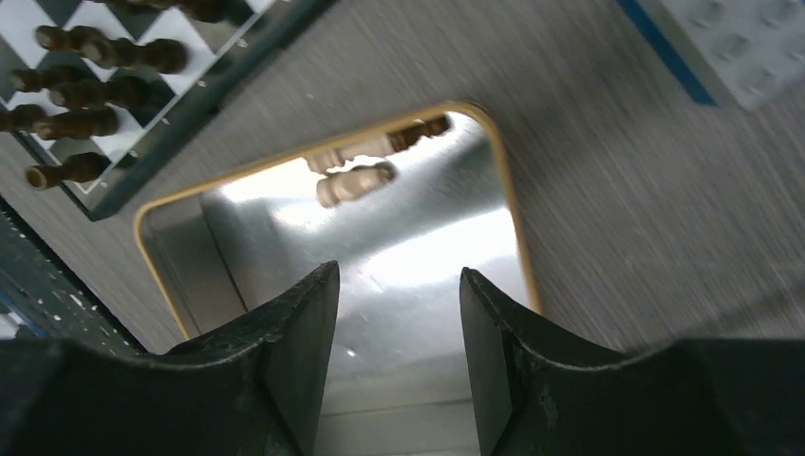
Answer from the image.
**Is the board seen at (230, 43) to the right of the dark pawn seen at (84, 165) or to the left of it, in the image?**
right

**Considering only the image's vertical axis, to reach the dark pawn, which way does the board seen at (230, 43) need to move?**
down

